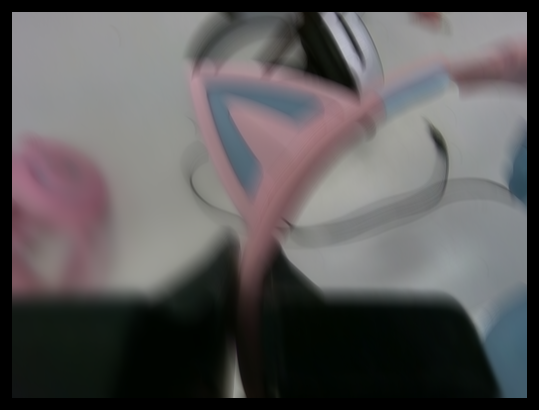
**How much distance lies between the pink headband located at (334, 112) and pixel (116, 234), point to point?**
About 39.2 centimetres

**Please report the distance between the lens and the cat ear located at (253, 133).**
About 10.2 centimetres

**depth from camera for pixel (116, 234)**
About 41.8 centimetres

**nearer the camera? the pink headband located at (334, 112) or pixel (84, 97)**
The pink headband located at (334, 112)

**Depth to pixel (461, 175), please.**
About 33.1 centimetres

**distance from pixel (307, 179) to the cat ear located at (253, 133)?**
About 2.3 centimetres

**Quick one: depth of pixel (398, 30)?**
About 35.0 centimetres

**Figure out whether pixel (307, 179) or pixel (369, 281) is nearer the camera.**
Pixel (307, 179)

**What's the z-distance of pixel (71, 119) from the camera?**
About 44.0 centimetres

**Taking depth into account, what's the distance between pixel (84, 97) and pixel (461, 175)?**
About 48.6 centimetres

